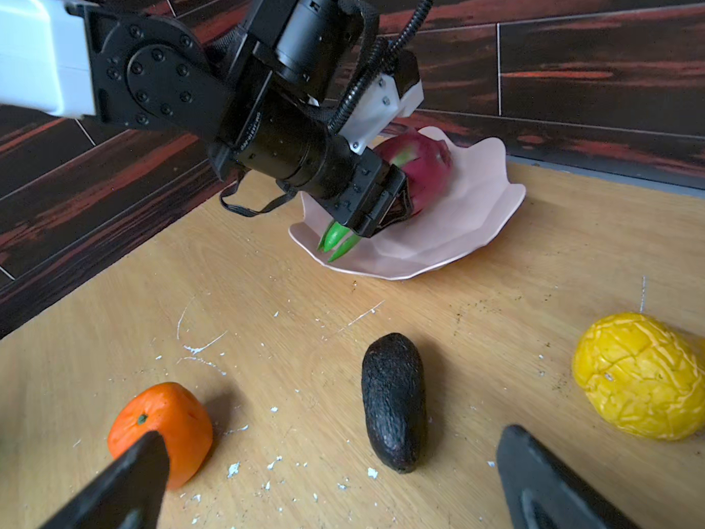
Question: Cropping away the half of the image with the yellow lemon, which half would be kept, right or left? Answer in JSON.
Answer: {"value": "left"}

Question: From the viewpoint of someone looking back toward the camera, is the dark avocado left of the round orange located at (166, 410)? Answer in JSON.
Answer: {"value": "yes"}

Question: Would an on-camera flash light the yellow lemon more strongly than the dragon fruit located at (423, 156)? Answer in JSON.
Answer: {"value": "yes"}

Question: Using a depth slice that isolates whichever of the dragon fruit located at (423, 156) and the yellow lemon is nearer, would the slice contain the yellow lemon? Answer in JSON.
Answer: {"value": "yes"}

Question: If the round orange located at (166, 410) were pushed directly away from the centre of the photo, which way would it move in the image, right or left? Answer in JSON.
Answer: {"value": "left"}

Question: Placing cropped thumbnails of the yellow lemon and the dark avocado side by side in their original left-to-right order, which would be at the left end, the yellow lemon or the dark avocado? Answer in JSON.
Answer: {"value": "the dark avocado"}

